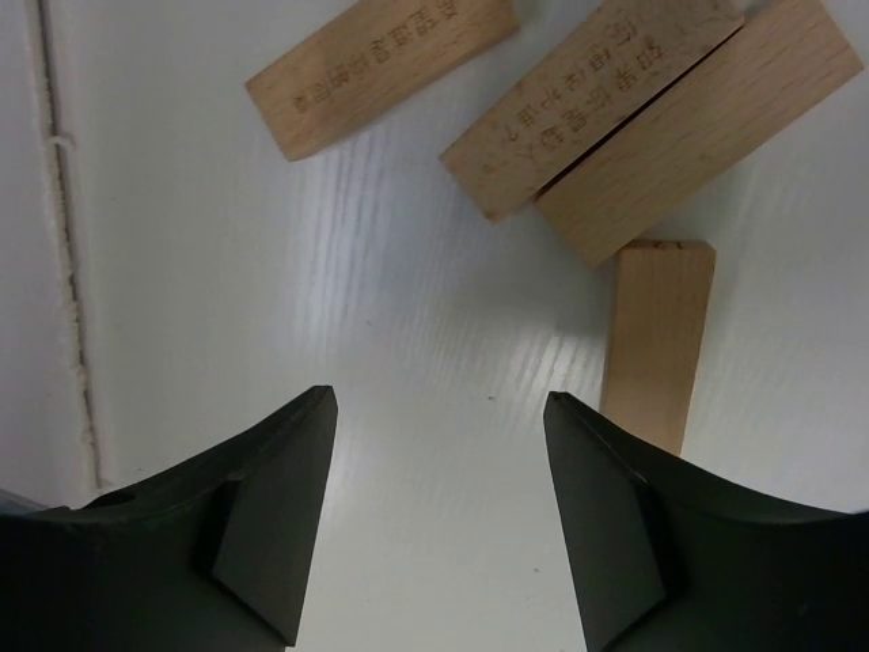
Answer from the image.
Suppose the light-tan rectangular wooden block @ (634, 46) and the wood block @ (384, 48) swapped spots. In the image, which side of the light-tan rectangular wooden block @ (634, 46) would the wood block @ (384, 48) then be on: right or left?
right
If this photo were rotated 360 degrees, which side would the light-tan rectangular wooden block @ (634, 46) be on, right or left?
right
